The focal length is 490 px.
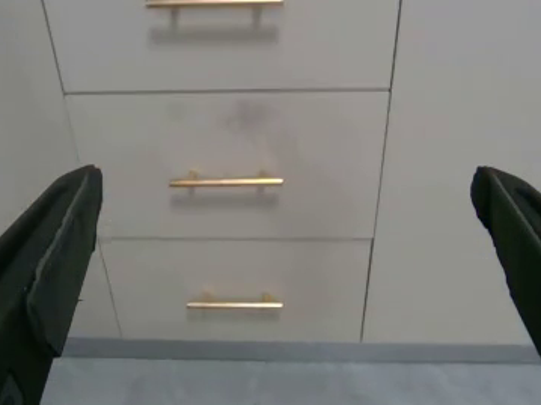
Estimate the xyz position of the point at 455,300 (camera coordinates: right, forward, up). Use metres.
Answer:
(0.315, 0.847, -0.167)

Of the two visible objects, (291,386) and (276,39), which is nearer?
(276,39)

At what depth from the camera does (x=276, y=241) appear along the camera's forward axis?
0.76 metres

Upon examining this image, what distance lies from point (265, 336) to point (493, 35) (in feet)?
2.03

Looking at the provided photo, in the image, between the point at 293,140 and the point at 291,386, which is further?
the point at 291,386

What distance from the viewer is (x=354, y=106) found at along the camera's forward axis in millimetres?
636

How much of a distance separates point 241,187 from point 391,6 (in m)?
0.31

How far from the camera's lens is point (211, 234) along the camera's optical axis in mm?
754

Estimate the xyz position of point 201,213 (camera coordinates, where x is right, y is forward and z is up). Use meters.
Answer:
(-0.105, 0.730, -0.015)

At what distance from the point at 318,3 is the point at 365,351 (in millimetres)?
653

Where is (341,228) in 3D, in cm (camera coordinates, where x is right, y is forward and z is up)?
(10.6, 75.2, -3.9)

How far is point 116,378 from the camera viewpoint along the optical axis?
36.79 inches

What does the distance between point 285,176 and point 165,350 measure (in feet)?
1.55

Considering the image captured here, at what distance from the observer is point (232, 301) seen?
2.767ft

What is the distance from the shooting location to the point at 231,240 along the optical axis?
0.76 metres

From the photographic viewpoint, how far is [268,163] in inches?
26.87

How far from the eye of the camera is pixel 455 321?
0.88 meters

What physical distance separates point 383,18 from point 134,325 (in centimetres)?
66.6

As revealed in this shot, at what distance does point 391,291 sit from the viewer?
0.83m

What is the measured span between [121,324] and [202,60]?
0.53 m

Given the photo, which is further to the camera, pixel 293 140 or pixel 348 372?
pixel 348 372
